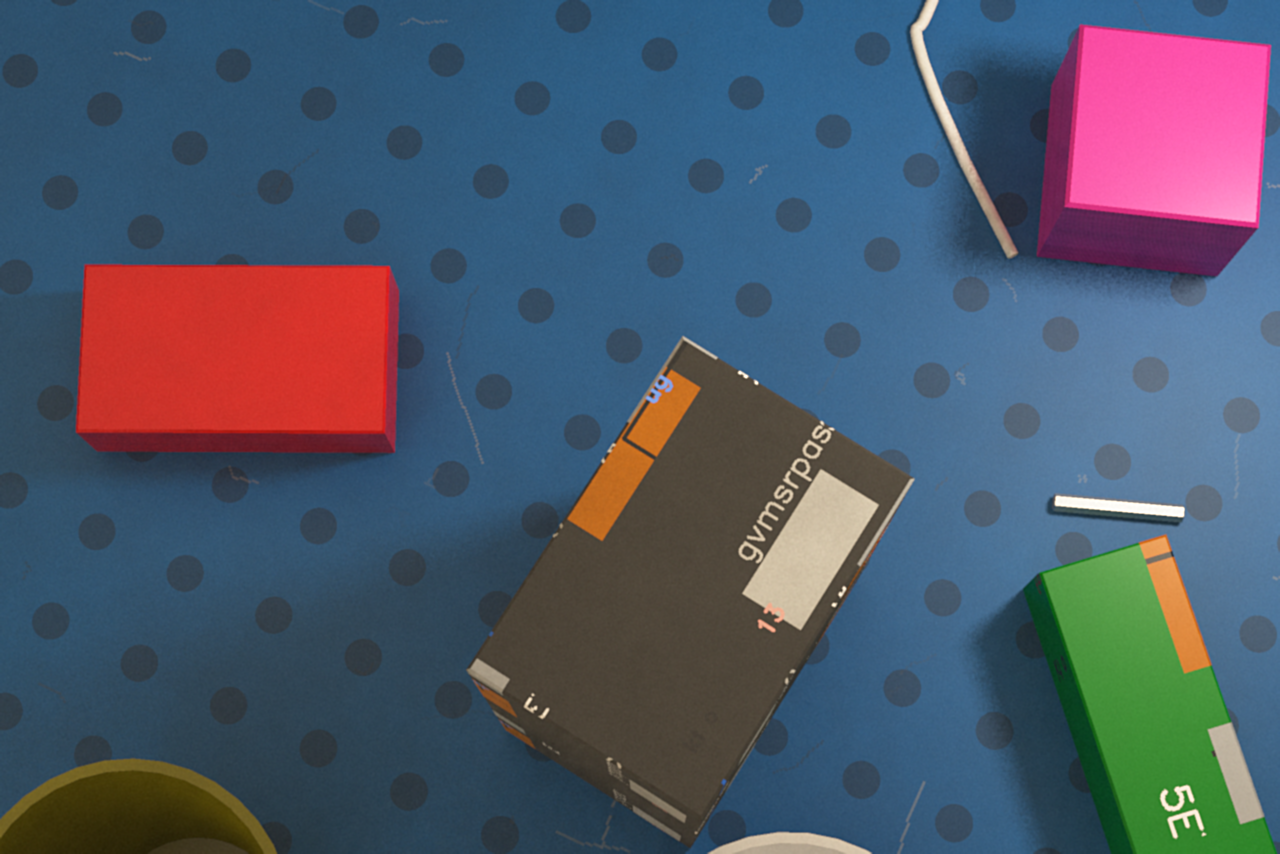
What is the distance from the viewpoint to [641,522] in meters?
0.602

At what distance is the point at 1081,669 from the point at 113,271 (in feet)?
1.019

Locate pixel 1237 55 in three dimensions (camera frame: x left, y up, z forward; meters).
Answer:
(-0.176, 0.110, 0.745)

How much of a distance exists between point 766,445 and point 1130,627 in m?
0.177

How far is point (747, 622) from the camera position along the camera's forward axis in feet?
1.960

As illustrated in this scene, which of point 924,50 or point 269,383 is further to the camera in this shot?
point 924,50

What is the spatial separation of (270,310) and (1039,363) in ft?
0.778

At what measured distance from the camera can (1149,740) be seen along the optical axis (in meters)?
0.725

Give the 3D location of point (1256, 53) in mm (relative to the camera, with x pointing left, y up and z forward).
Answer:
(-182, 110, 745)

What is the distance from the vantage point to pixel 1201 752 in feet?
2.377

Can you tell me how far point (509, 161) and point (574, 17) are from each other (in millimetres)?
52

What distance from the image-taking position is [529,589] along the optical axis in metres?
0.599

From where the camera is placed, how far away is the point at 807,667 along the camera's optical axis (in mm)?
765

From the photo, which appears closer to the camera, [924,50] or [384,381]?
[384,381]

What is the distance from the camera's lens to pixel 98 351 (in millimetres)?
754

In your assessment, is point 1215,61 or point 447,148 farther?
point 447,148

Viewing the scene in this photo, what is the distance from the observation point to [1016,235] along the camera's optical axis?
79.2 cm
